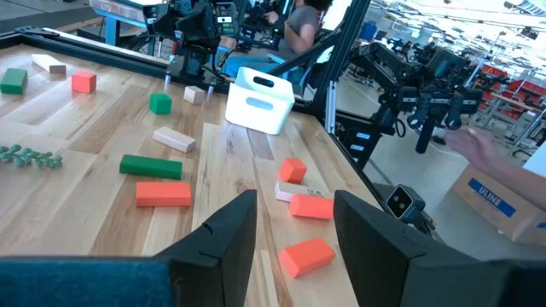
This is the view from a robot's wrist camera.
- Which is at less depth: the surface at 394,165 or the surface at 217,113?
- the surface at 217,113
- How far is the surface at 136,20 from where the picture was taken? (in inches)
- 59.2 in
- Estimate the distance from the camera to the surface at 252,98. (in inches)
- 22.2 in
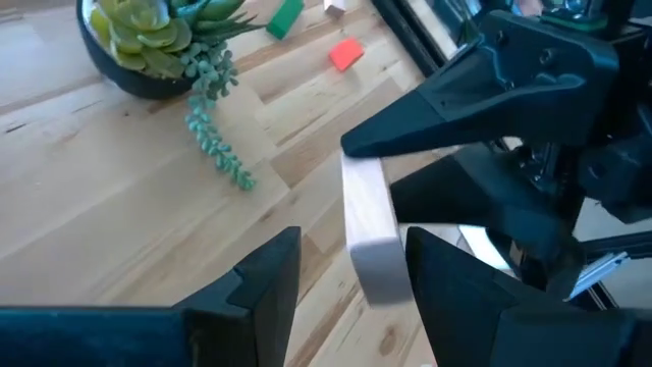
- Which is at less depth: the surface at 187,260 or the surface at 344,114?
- the surface at 187,260
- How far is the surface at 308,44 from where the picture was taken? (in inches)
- 17.4 in
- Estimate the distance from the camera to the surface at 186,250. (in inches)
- 10.9 in
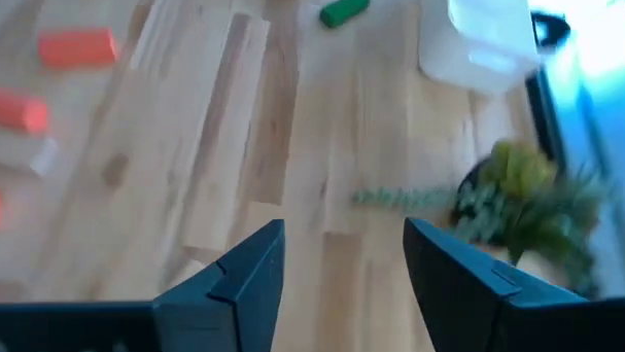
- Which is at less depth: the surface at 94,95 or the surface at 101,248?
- the surface at 101,248
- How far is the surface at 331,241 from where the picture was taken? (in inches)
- 12.8 in
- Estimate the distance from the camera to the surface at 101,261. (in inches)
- 10.9 in
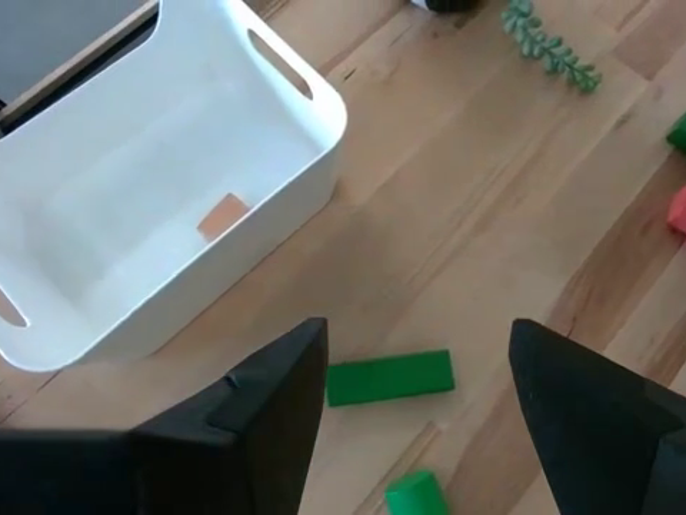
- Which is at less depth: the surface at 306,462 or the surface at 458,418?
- the surface at 306,462
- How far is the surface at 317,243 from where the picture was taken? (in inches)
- 11.9 in
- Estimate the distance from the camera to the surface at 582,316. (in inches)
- 11.1 in
